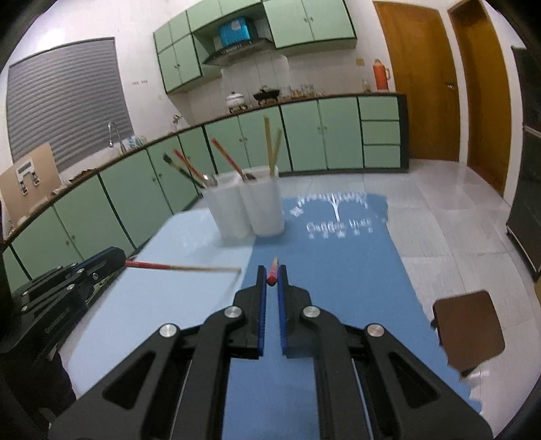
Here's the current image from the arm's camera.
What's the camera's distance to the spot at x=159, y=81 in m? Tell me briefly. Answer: Maybe 1.95 m.
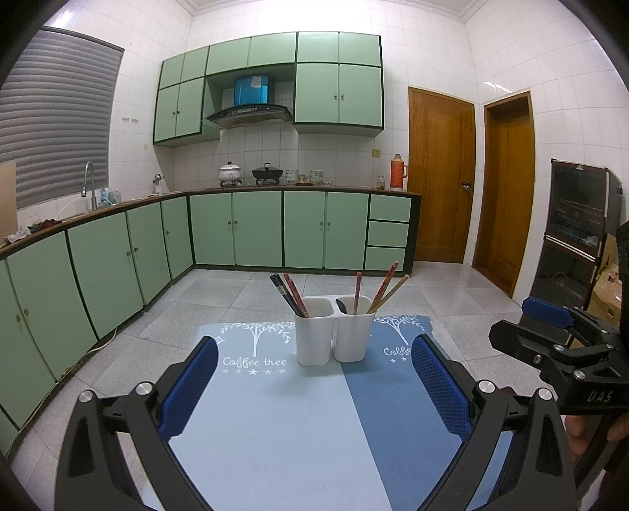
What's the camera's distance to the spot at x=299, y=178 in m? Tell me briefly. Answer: Maybe 2.07 m.
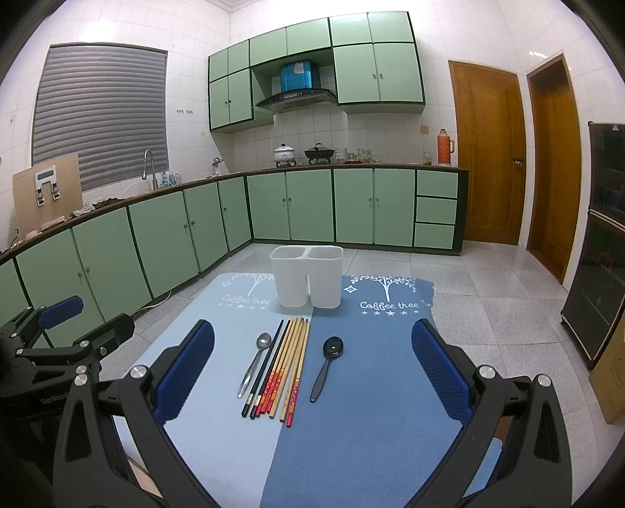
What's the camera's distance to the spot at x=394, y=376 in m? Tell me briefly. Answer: Maybe 0.33 m.
